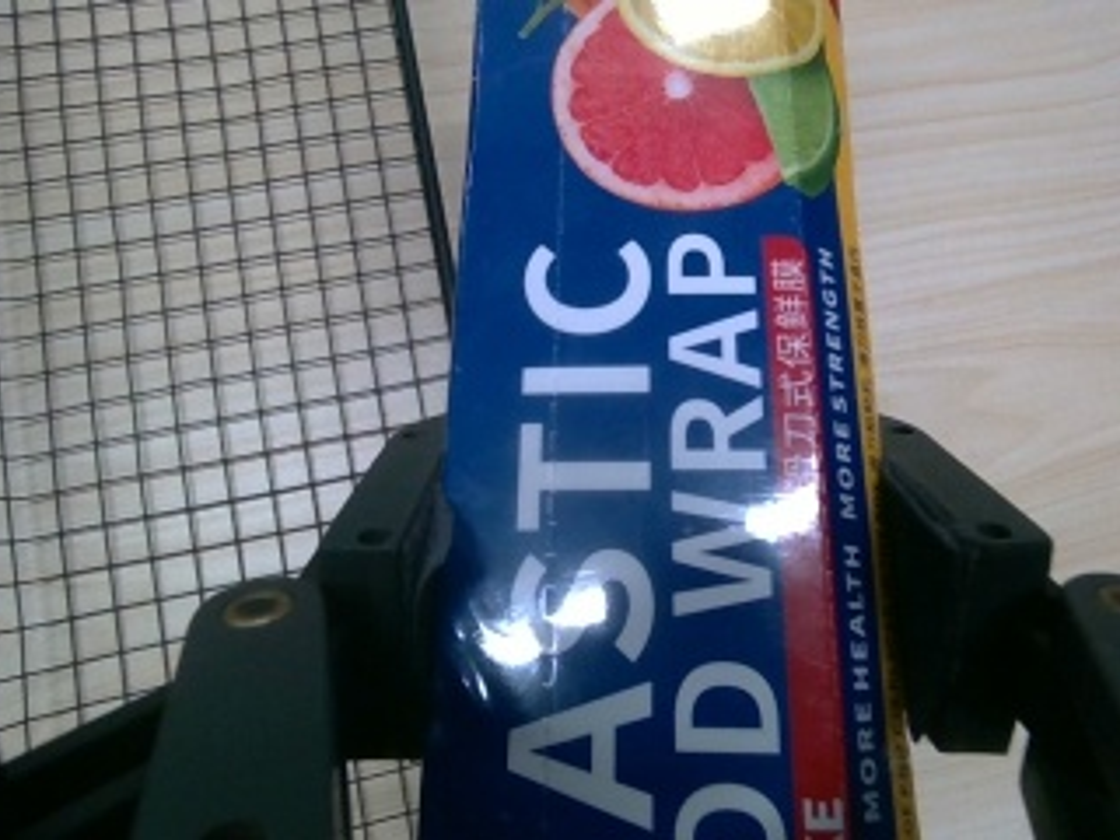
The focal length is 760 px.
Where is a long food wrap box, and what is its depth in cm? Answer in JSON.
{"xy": [666, 708], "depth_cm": 7.5}
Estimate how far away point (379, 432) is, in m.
0.24
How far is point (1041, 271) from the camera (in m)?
0.27
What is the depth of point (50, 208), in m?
0.25
